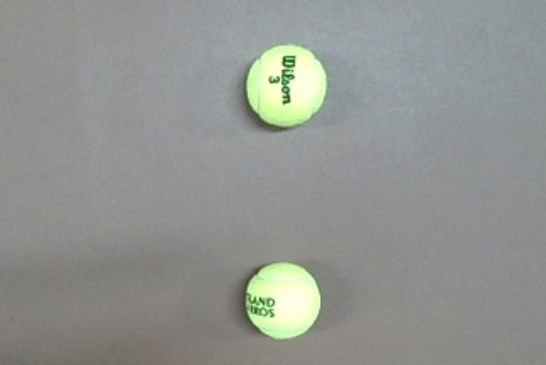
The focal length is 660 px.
Prompt: Edge to edge, how wide is the tennis ball at (x=285, y=80) in cm? Tell me briefly.
Response: About 6.5 cm across.

